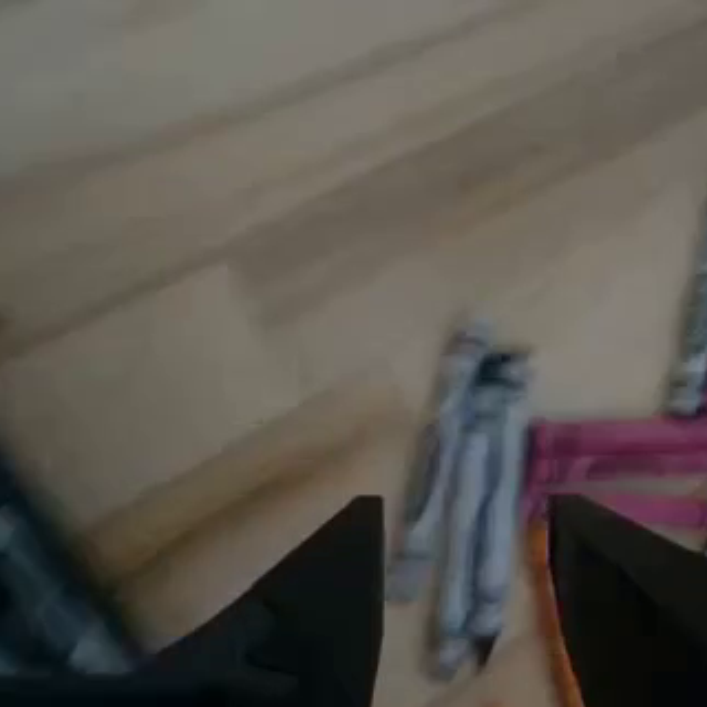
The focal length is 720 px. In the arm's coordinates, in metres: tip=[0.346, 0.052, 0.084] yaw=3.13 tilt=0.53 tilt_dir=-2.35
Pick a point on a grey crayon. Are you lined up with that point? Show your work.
Grey crayon: at (427, 498)
Going straight down, the gripper lands at: (327, 484)
Offset right in the image ~ 0.027 m
Offset up in the image ~ -0.005 m
Image right, in the arm's axes = (cos(yaw), sin(yaw)) = (cos(3.13), sin(3.13)) = (-1.000, 0.012)
Image up, in the arm's axes = (-sin(yaw), cos(yaw)) = (-0.012, -1.000)
Move = offset right * image right + offset up * image up = 0.027 * (-1.000, 0.012) + (-0.005) * (-0.012, -1.000) = (-0.027, 0.005) m
Goal = tip + move = (0.346, 0.052) + (-0.027, 0.005) = (0.319, 0.057) m
Distance to move = sqrt((-0.027)**2 + 0.005**2) = 0.027 m
Lined up (within 0.02 m)? 0.027 >= 0.02, so no
